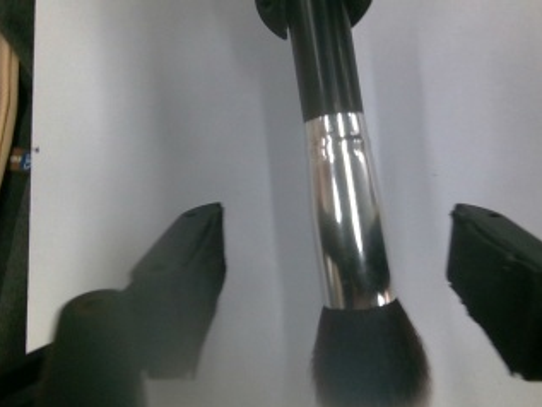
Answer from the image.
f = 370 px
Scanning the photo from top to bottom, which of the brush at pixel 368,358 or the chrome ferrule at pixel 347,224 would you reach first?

the chrome ferrule

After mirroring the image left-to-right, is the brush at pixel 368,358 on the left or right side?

left

